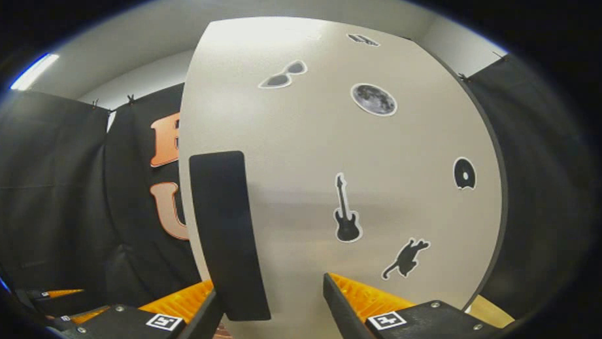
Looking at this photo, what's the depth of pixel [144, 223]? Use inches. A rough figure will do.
32 inches
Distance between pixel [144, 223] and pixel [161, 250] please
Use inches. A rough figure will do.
7 inches
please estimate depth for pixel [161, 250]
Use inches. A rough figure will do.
33 inches
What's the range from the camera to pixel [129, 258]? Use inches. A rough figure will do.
28 inches
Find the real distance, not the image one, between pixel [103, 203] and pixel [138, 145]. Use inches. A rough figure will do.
16 inches
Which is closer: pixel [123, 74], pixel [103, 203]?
Pixel [103, 203]
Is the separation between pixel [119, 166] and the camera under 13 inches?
No
